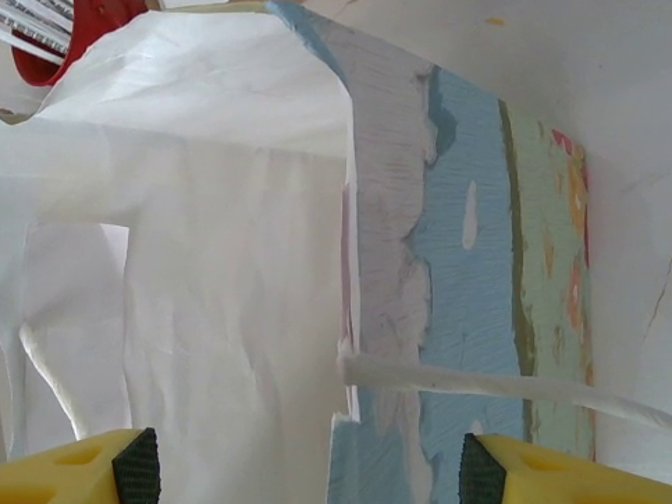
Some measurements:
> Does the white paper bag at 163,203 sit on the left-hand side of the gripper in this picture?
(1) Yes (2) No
1
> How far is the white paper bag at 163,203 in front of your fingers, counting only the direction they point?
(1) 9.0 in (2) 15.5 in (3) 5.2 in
3
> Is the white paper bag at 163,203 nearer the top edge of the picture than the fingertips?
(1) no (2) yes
2
